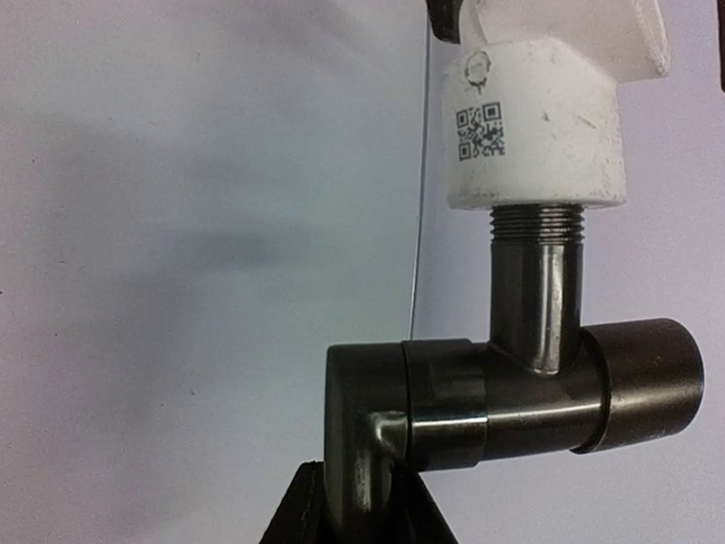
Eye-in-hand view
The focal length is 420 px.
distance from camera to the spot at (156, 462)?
Its depth is about 231 millimetres.
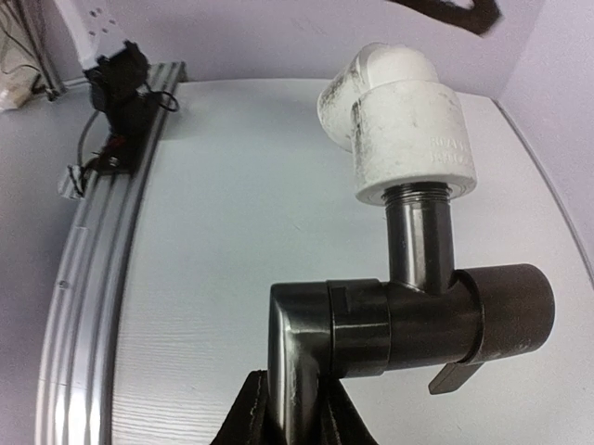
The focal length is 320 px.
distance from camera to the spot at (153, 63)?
Its depth is about 568 millimetres.
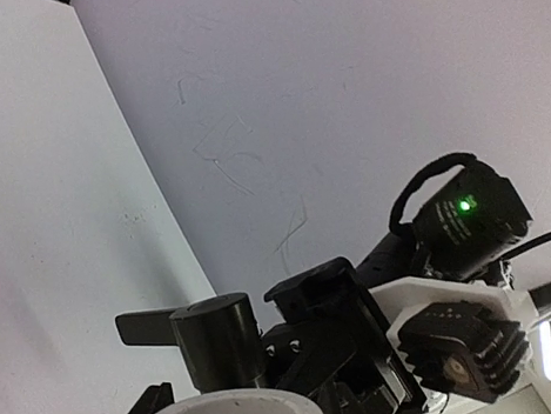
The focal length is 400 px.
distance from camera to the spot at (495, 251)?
Its depth is about 205 millimetres.
